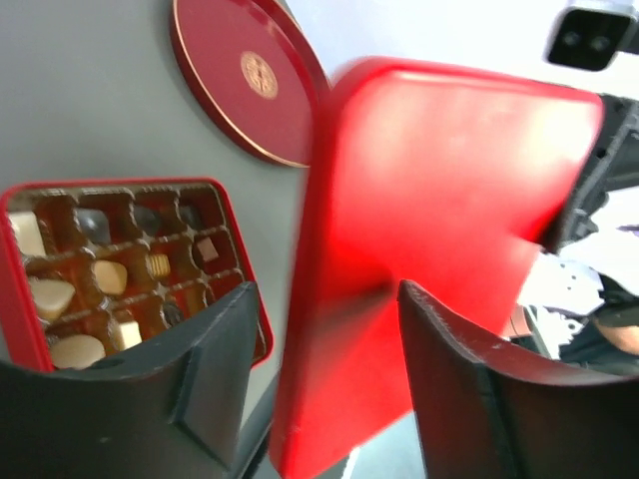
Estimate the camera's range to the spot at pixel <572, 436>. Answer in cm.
4.6 centimeters
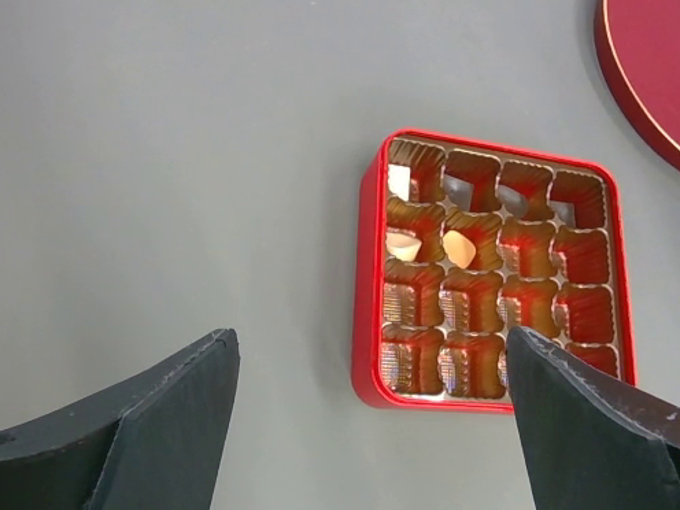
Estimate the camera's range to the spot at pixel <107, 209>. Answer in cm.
36.0 centimeters
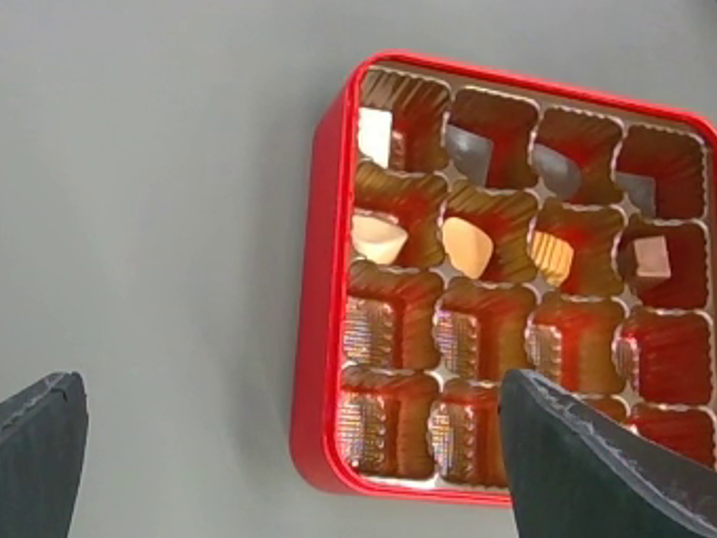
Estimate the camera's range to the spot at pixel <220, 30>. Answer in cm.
38.9 centimeters
